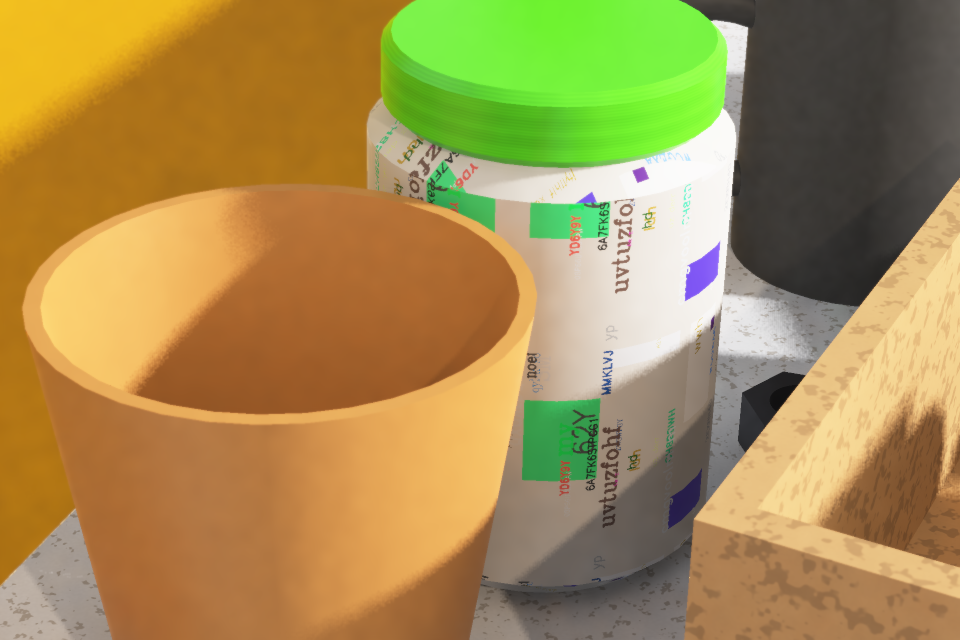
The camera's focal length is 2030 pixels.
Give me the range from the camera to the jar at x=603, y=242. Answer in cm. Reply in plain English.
Around 38.0 cm.

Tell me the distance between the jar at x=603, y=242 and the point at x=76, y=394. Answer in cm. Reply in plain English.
Just about 10.8 cm.

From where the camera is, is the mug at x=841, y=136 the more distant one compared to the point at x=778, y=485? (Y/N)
Y

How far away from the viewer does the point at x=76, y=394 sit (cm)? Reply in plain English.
The camera is 32.3 cm from the point at x=76, y=394.

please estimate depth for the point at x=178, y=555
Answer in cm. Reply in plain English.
Approximately 33.1 cm.

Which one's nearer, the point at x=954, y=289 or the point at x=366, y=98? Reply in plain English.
The point at x=954, y=289 sits closer.

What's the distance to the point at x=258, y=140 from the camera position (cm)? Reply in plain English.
It's about 129.4 cm away.

